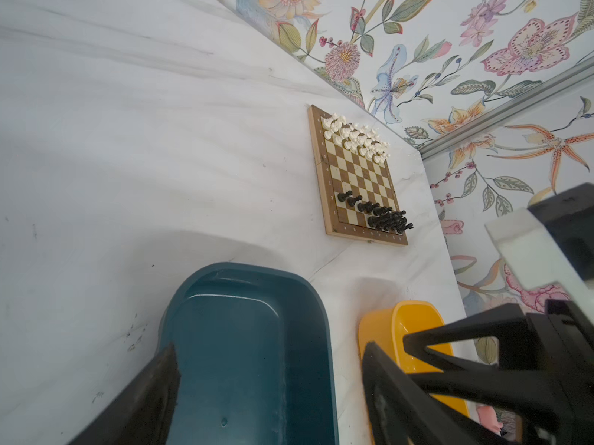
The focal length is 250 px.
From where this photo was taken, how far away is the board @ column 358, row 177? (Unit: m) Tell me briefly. Looks like 0.505 m.
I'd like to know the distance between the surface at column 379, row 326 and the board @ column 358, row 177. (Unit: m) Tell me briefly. They're about 0.262 m apart.
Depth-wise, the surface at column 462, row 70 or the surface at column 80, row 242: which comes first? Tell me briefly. the surface at column 80, row 242
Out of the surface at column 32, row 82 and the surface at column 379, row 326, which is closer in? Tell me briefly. The closer one is the surface at column 32, row 82.
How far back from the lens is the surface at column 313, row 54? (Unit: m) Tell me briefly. Its depth is about 0.571 m.
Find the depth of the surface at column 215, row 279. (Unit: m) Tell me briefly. It's 0.233 m away.
